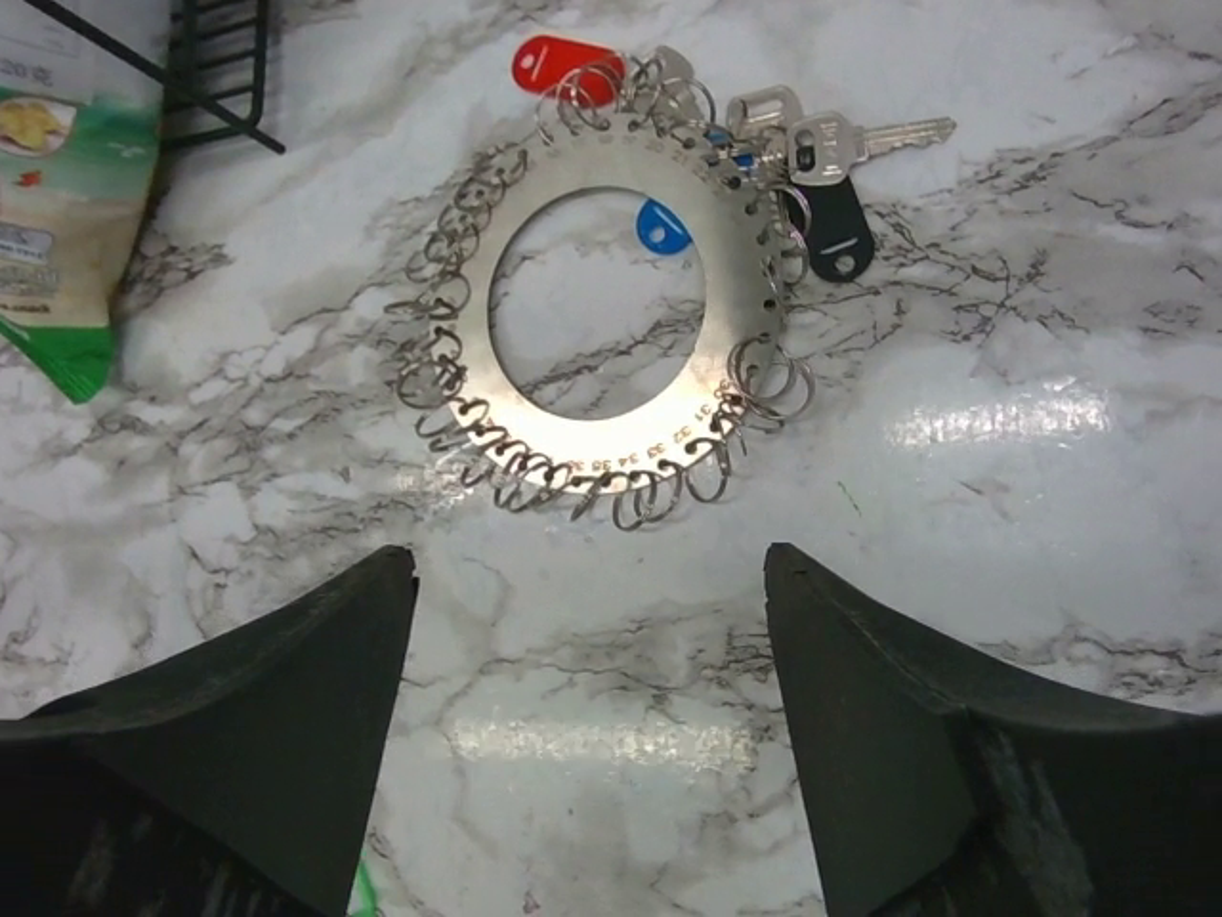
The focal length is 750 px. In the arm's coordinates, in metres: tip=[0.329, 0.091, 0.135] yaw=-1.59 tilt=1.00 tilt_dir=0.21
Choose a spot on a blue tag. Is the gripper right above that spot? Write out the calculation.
Blue tag: pixel (659, 230)
Where the gripper would land: (718, 547)
Error right in the image ≈ -0.017 m
Error up in the image ≈ 0.115 m
Image right, in the arm's axes = (cos(yaw), sin(yaw)) = (cos(-1.59), sin(-1.59)) = (-0.019, -1.000)
Image up, in the arm's axes = (-sin(yaw), cos(yaw)) = (1.000, -0.019)
Move = error right × image right + error up × image up = -0.017 × (-0.019, -1.000) + 0.115 × (1.000, -0.019) = (0.115, 0.015) m
Goal = tip + move = (0.329, 0.091) + (0.115, 0.015) = (0.444, 0.106) m
Length of the move = √(0.115² + 0.015²) = 0.116 m
Lined up (within 0.02 m)? 0.116 ≥ 0.02, so no
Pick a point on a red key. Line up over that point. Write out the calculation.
Red key: pixel (545, 58)
Where the gripper would land: (718, 547)
Error right in the image ≈ -0.062 m
Error up in the image ≈ 0.190 m
Image right, in the arm's axes = (cos(yaw), sin(yaw)) = (cos(-1.59), sin(-1.59)) = (-0.019, -1.000)
Image up, in the arm's axes = (-sin(yaw), cos(yaw)) = (1.000, -0.019)
Move = error right × image right + error up × image up = -0.062 × (-0.019, -1.000) + 0.190 × (1.000, -0.019) = (0.191, 0.058) m
Goal = tip + move = (0.329, 0.091) + (0.191, 0.058) = (0.520, 0.149) m
Length of the move = √(0.191² + 0.058²) = 0.200 m
Lined up to begin with (within 0.02 m)? 0.200 ≥ 0.02, so no
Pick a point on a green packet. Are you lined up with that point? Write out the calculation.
Green packet: pixel (79, 113)
Where the gripper would land: (718, 547)
Error right in the image ≈ -0.236 m
Error up in the image ≈ 0.172 m
Image right, in the arm's axes = (cos(yaw), sin(yaw)) = (cos(-1.59), sin(-1.59)) = (-0.019, -1.000)
Image up, in the arm's axes = (-sin(yaw), cos(yaw)) = (1.000, -0.019)
Move = error right × image right + error up × image up = -0.236 × (-0.019, -1.000) + 0.172 × (1.000, -0.019) = (0.176, 0.233) m
Goal = tip + move = (0.329, 0.091) + (0.176, 0.233) = (0.505, 0.324) m
Length of the move = √(0.176² + 0.233²) = 0.292 m
Lined up (within 0.02 m)? 0.292 ≥ 0.02, so no
